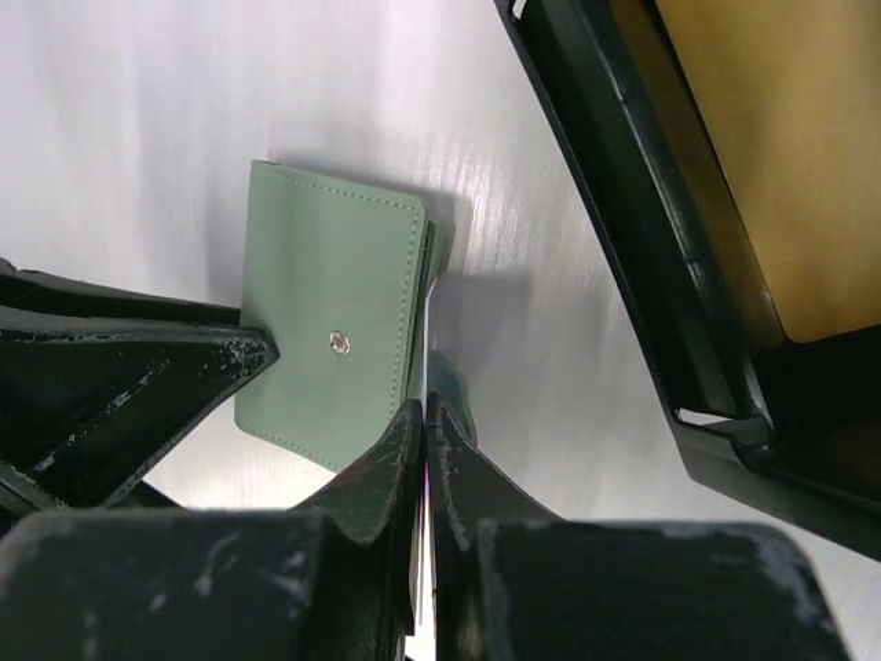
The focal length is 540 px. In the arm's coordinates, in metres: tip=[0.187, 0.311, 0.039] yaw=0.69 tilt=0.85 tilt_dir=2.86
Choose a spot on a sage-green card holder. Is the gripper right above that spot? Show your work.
Sage-green card holder: pixel (340, 254)
Spot straight below the gripper: (474, 384)
Error right in the image ≈ -0.042 m
Error up in the image ≈ 0.040 m
Image right, in the arm's axes = (cos(yaw), sin(yaw)) = (cos(0.69), sin(0.69)) = (0.771, 0.637)
Image up, in the arm's axes = (-sin(yaw), cos(yaw)) = (-0.637, 0.771)
Move = error right × image right + error up × image up = -0.042 × (0.771, 0.637) + 0.040 × (-0.637, 0.771) = (-0.058, 0.004) m
Target = tip + move = (0.187, 0.311) + (-0.058, 0.004) = (0.129, 0.315) m
Distance to move = √((-0.058)² + 0.004²) = 0.058 m
Lined up (within 0.02 m)? 0.058 ≥ 0.02, so no
